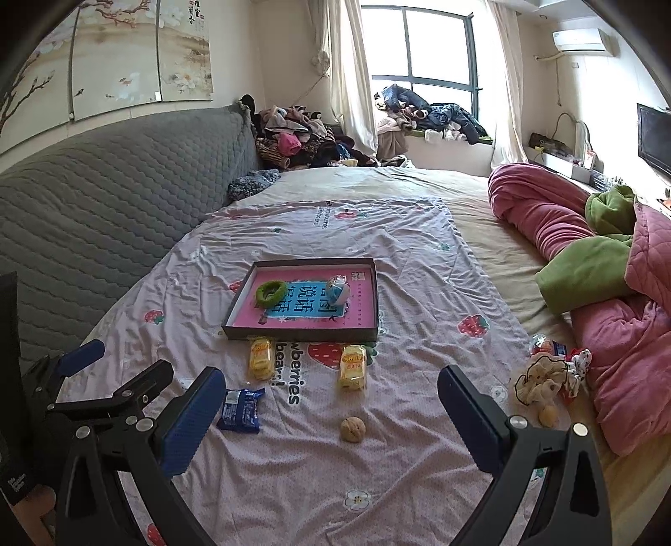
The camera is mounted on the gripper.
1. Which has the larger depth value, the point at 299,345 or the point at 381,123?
The point at 381,123.
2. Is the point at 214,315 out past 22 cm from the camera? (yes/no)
Yes.
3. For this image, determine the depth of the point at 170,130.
83.8 cm.
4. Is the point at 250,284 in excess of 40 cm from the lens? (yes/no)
Yes.
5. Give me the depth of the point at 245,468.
27.1 cm.
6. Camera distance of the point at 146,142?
70.5 cm.
